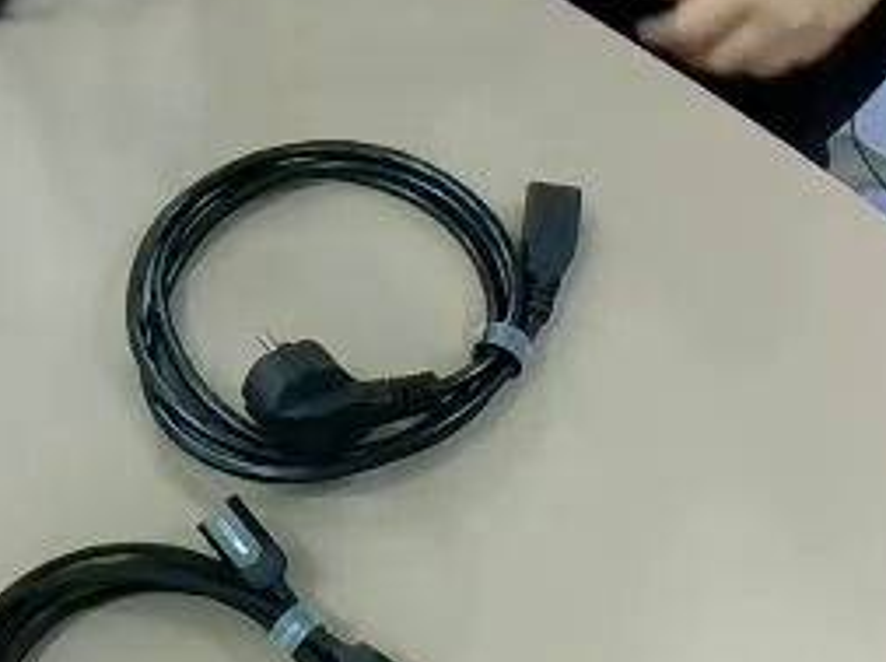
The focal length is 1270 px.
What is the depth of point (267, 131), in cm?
53.3
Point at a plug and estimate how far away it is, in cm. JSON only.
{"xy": [309, 404], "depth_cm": 44.5}
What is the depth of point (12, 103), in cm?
55.2
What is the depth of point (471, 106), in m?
0.53
